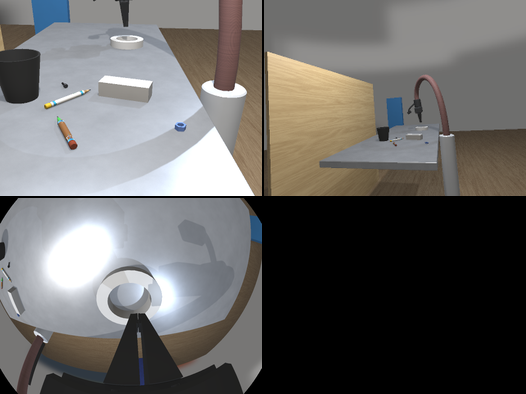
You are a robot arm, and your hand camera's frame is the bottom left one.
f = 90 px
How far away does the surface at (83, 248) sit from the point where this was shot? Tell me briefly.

About 126mm.

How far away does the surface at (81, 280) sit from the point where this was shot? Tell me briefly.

About 156mm.

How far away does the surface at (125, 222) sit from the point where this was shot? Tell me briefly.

About 110mm.

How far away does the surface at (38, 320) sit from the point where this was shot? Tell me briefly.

About 219mm.

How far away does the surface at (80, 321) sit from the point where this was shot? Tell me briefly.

About 215mm.

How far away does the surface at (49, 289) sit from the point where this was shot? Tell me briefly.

About 160mm.

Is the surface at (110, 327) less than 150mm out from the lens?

No

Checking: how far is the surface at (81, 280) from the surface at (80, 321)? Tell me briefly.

Estimated: 120mm.

